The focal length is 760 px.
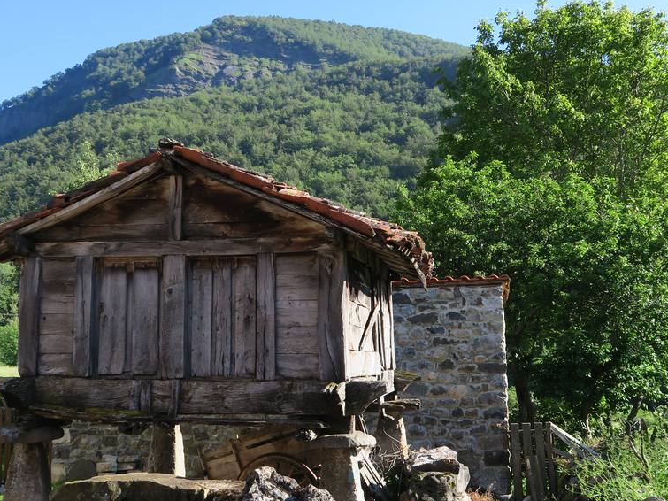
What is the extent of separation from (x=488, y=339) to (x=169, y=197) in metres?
6.11

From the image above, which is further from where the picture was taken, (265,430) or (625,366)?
(625,366)

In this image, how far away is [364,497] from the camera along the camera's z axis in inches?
299

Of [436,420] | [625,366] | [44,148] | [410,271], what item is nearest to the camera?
[410,271]

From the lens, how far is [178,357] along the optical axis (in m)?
7.27

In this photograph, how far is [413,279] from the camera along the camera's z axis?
10091mm

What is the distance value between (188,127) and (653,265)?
2055 inches

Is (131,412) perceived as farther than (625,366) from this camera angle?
No

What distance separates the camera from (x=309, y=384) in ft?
22.9

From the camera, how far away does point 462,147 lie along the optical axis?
23380 mm

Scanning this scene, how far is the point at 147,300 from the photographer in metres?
7.44

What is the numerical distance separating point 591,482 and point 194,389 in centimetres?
406

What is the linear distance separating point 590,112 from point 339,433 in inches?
682

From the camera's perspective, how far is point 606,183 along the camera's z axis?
18465 mm

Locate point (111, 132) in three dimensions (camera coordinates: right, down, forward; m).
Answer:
(-17.74, -9.39, 59.97)

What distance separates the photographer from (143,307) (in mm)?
7434

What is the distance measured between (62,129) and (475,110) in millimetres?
51317

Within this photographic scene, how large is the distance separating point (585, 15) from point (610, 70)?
6.83 feet

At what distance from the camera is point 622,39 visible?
2141cm

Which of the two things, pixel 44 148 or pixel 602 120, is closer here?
pixel 602 120

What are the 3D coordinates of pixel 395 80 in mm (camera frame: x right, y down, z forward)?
(5555, -15606, 69961)

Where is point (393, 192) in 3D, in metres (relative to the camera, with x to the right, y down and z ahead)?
(3.27, -3.22, 42.48)

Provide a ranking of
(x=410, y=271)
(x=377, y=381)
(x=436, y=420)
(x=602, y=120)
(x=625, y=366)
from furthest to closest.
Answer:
(x=602, y=120), (x=625, y=366), (x=436, y=420), (x=410, y=271), (x=377, y=381)
